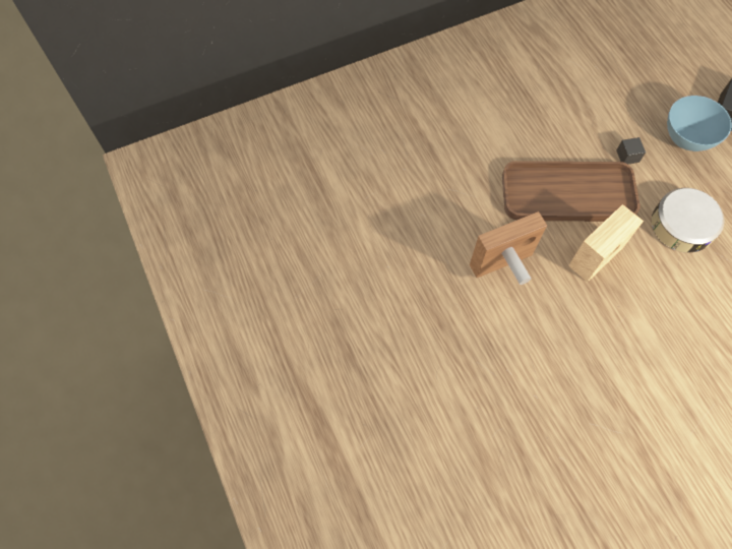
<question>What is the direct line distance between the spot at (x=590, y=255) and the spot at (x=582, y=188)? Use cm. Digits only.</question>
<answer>14</answer>
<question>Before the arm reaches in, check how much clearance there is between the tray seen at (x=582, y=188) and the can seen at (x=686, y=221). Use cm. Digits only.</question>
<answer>2</answer>
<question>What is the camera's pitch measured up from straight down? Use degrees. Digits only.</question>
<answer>24</answer>
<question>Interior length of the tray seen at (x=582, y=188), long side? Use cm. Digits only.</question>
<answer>17</answer>
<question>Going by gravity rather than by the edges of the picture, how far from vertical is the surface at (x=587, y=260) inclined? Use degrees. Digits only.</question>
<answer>0</answer>
